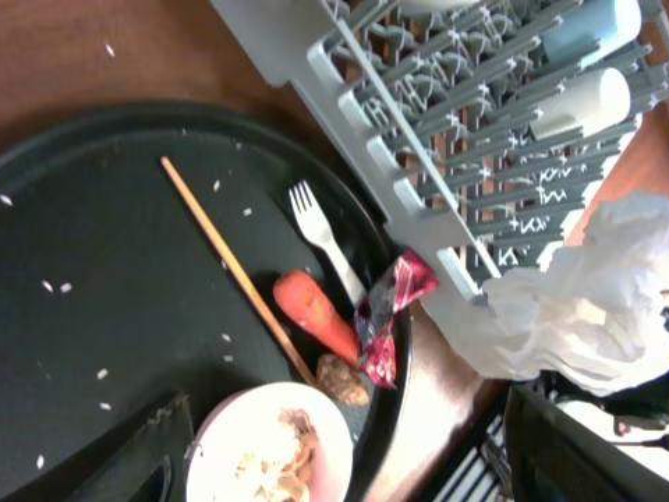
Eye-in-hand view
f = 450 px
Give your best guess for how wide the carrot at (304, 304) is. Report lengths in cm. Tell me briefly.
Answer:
Just about 2.6 cm.
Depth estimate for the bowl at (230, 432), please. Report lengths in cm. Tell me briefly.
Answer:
The camera is 31.4 cm from the bowl at (230, 432).
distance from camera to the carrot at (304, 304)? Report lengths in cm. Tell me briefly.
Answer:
About 34.8 cm from the camera.
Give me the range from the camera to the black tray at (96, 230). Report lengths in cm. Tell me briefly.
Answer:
I'd estimate 30.3 cm.
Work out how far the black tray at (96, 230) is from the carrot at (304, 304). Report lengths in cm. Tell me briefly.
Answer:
Around 15.3 cm.
